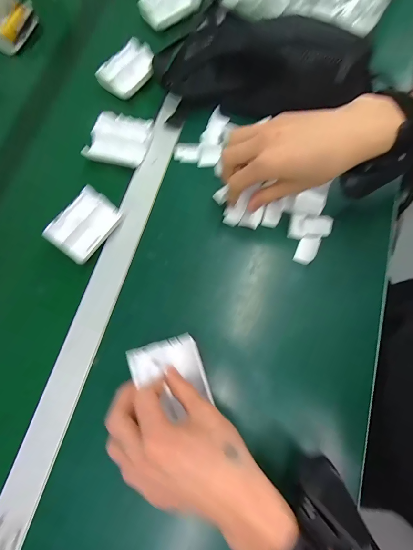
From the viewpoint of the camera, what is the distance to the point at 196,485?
0.200 metres

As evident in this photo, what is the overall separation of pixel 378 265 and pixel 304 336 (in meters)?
0.137

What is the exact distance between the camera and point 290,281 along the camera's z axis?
0.426 meters

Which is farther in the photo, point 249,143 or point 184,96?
point 184,96

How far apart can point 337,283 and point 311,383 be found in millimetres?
146

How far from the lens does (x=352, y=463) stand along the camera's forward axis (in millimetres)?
325

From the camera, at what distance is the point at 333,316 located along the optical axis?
0.407 meters

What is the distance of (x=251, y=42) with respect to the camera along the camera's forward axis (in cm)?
34.0

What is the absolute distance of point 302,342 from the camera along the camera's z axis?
0.412 m

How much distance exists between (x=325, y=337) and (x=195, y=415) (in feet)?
0.827

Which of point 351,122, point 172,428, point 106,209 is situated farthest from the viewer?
point 106,209

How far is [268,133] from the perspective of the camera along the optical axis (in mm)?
279

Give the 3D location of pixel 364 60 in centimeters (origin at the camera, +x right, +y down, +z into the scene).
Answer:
(18.8, -25.5, 35.0)

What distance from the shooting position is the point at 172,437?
209mm

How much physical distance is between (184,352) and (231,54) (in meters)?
0.360

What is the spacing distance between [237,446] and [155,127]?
39.5cm

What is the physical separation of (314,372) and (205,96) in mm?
412

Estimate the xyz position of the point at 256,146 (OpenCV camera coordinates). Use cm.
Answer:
(4.9, -12.7, 28.4)

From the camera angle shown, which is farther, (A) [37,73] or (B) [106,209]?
(A) [37,73]

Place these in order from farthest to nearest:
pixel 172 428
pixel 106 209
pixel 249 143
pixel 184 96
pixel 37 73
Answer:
pixel 37 73 → pixel 184 96 → pixel 106 209 → pixel 249 143 → pixel 172 428

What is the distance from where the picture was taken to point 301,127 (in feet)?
0.881

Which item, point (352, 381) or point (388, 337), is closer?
point (388, 337)

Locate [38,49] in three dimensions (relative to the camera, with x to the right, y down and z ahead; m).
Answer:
(-0.385, -0.515, 0.637)
